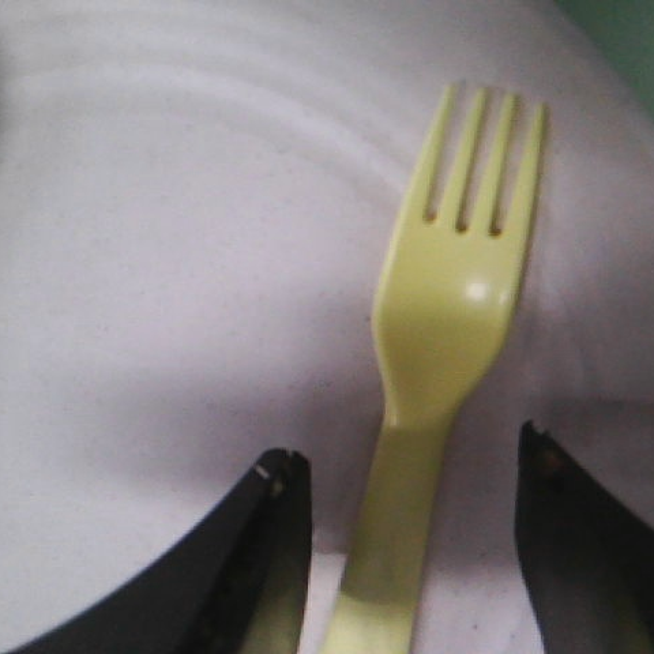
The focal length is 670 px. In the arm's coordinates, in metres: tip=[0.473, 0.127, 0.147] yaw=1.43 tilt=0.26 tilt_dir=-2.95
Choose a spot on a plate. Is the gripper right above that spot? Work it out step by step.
Plate: at (196, 164)
Going straight down, the gripper lands at: (419, 466)
Offset right in the picture ≈ -0.043 m
Offset up in the picture ≈ 0.060 m
Picture right, in the arm's axes = (cos(yaw), sin(yaw)) = (cos(1.43), sin(1.43)) = (0.140, 0.990)
Picture up, in the arm's axes = (-sin(yaw), cos(yaw)) = (-0.990, 0.140)
Move = offset right × picture right + offset up × picture up = -0.043 × (0.140, 0.990) + 0.060 × (-0.990, 0.140) = (-0.065, -0.034) m
Goal = tip + move = (0.473, 0.127) + (-0.065, -0.034) = (0.408, 0.093) m
Length of the move = √((-0.065)² + (-0.034)²) = 0.073 m
Lined up (within 0.02 m)? 0.073 ≥ 0.02, so no
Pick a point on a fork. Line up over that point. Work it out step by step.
Fork: at (450, 282)
Going straight down, the gripper lands at: (419, 466)
Offset right in the picture ≈ 0.007 m
Offset up in the picture ≈ 0.035 m
Picture right, in the arm's axes = (cos(yaw), sin(yaw)) = (cos(1.43), sin(1.43)) = (0.140, 0.990)
Picture up, in the arm's axes = (-sin(yaw), cos(yaw)) = (-0.990, 0.140)
Move = offset right × picture right + offset up × picture up = 0.007 × (0.140, 0.990) + 0.035 × (-0.990, 0.140) = (-0.034, 0.012) m
Goal = tip + move = (0.473, 0.127) + (-0.034, 0.012) = (0.439, 0.139) m
Length of the move = √((-0.034)² + 0.012²) = 0.036 m
Lined up before the move (within 0.02 m)? 0.036 ≥ 0.02, so no
